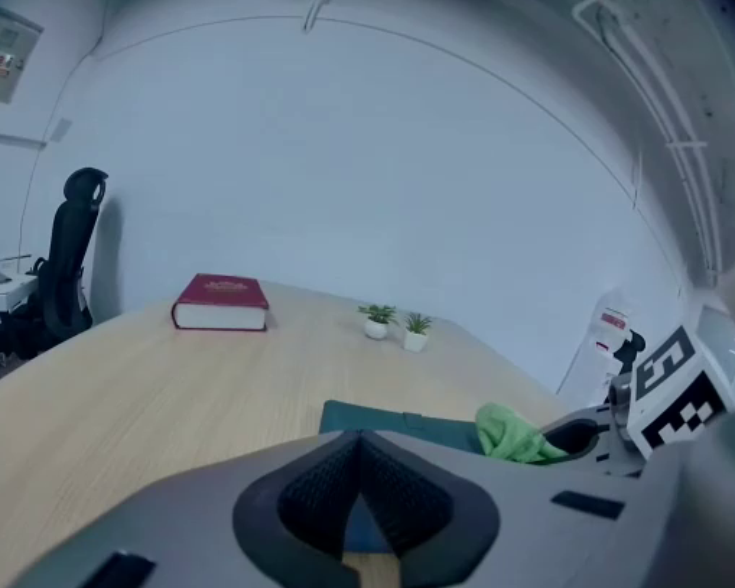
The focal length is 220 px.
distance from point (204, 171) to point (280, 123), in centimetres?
40.6 cm
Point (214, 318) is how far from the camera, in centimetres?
33.8 cm
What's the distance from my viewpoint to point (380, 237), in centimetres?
93.8 cm
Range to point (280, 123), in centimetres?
81.0 cm
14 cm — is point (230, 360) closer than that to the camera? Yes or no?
no
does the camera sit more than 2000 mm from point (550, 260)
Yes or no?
no
